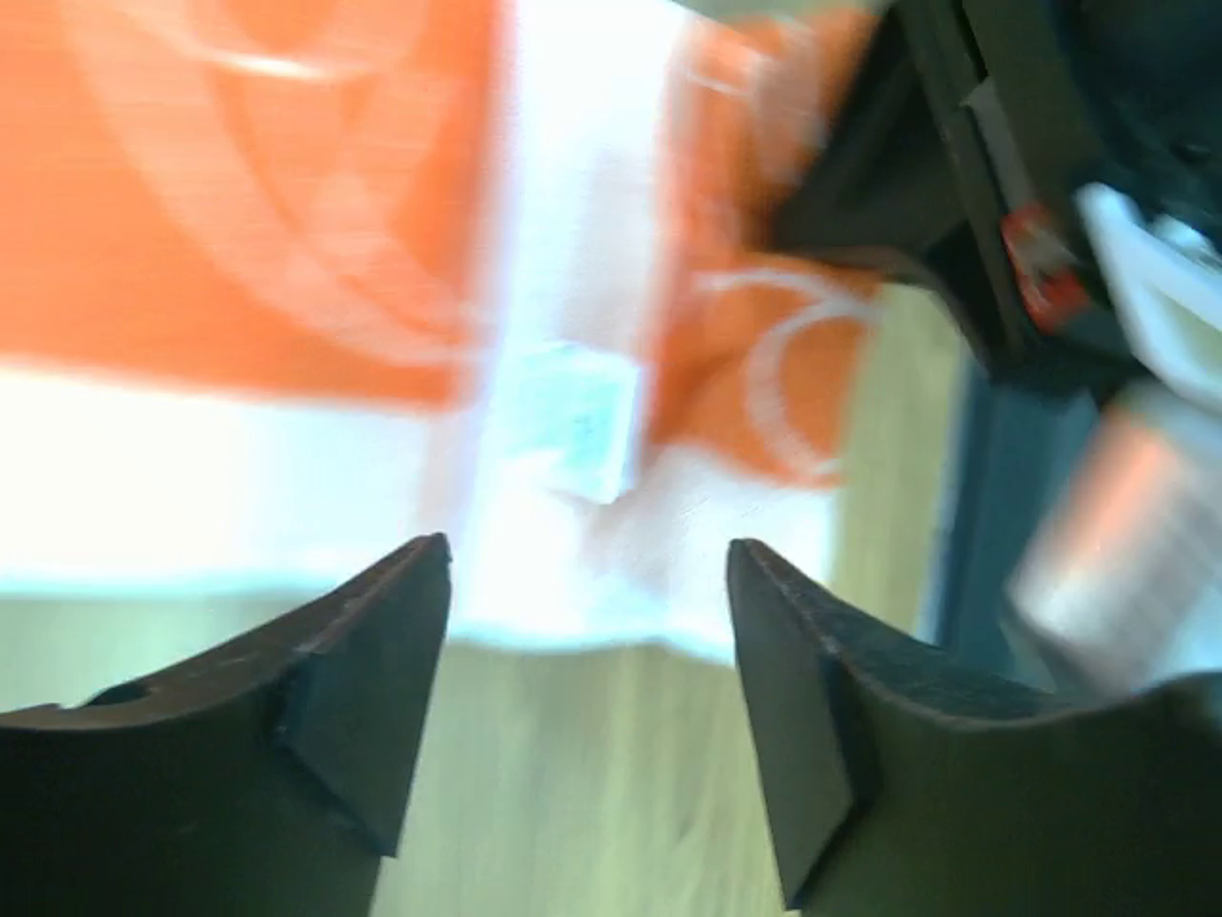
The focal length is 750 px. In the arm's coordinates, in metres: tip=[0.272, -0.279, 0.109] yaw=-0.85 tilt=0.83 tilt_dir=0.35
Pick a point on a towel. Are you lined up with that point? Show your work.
Towel: pixel (302, 230)
Where the gripper would land if it went straight down: (487, 482)
Gap right in the image ≈ -0.052 m
Gap up in the image ≈ 0.075 m
Image right, in the arm's axes = (cos(yaw), sin(yaw)) = (cos(-0.85), sin(-0.85)) = (0.660, -0.751)
Image up, in the arm's axes = (-sin(yaw), cos(yaw)) = (0.751, 0.660)
Move = gap right × image right + gap up × image up = -0.052 × (0.660, -0.751) + 0.075 × (0.751, 0.660) = (0.022, 0.089) m
Target = tip + move = (0.272, -0.279) + (0.022, 0.089) = (0.294, -0.190) m
Distance to move = √(0.022² + 0.089²) = 0.092 m
Lined up (within 0.02 m)? 0.092 ≥ 0.02, so no
